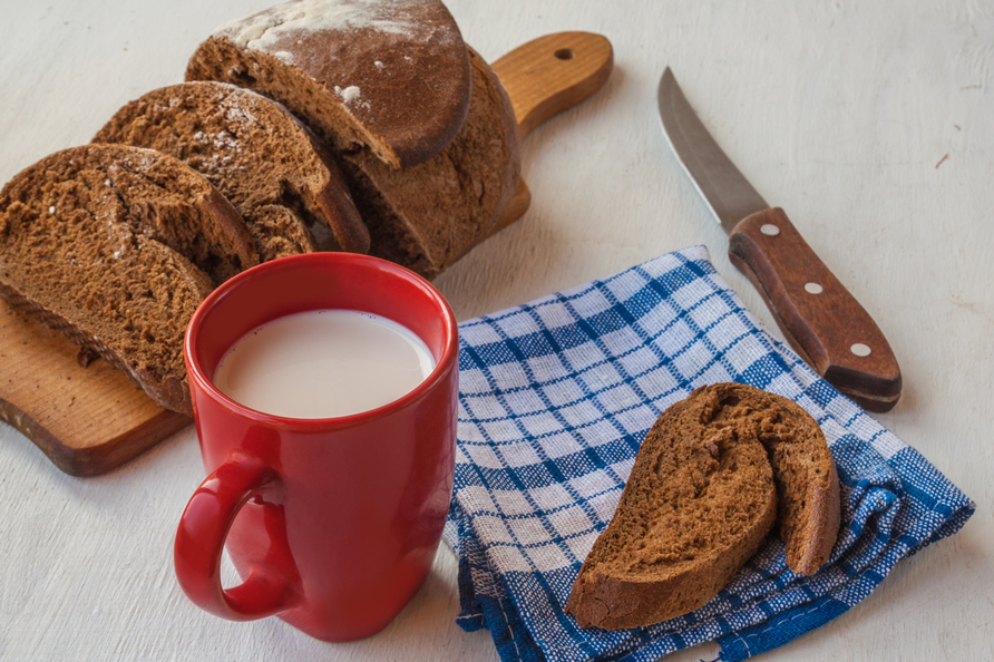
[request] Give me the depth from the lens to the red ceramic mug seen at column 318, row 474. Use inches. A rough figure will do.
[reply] Around 17 inches.
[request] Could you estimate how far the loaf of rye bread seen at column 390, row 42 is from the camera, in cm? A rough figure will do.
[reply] Approximately 60 centimeters.
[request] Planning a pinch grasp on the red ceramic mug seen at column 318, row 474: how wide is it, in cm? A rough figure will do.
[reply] Probably around 8 centimeters.
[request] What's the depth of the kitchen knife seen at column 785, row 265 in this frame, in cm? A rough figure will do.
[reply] Somewhere near 60 centimeters.
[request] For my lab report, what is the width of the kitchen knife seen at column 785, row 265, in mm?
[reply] I'd estimate 27 millimeters.
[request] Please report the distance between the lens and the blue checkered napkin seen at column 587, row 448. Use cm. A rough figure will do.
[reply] It's about 54 centimeters away.
